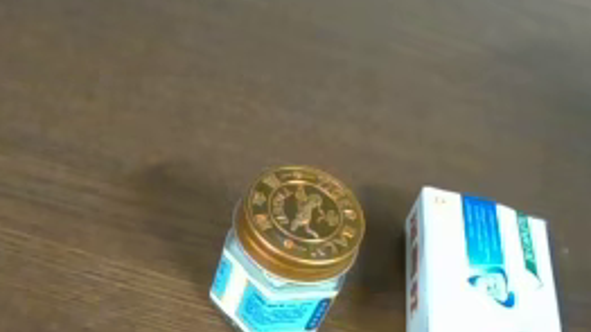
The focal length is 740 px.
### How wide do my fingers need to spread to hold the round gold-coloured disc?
0.039 metres

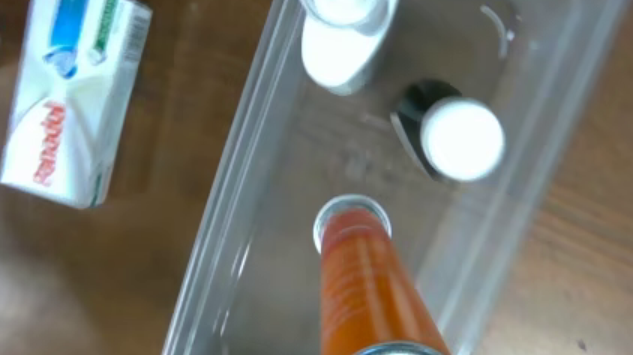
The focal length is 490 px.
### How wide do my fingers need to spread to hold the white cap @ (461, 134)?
0.031 metres

